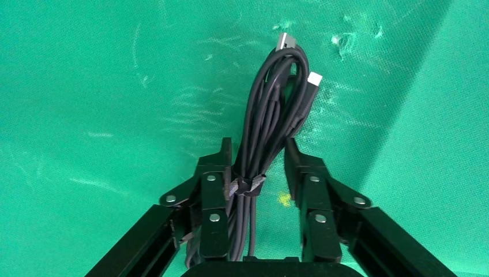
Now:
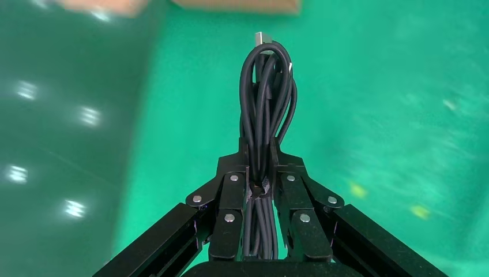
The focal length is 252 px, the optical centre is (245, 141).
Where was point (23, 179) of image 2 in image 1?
out of view
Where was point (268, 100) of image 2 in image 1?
moved
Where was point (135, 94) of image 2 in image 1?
out of view
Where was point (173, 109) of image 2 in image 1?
out of view
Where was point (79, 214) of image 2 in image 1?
out of view
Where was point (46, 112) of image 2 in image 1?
out of view
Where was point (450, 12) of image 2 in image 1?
out of view
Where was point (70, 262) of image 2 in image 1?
out of view
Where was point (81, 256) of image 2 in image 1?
out of view
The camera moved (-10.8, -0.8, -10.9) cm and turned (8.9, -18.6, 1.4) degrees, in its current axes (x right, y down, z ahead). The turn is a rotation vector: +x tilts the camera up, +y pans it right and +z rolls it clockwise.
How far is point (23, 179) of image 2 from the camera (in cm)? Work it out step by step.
Same point in image 1: out of view, so can't triangulate
Depth ≈ 53.7 cm
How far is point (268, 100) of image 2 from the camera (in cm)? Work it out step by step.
Same point in image 1: it moved, so can't triangulate
Depth ≈ 15.2 cm
